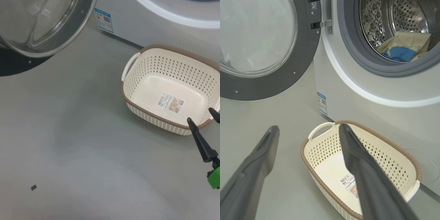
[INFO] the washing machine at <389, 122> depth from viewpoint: 457 mm
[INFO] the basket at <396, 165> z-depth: 446 mm
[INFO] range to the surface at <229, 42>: 353 mm
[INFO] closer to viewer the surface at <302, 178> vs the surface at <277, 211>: the surface at <277, 211>
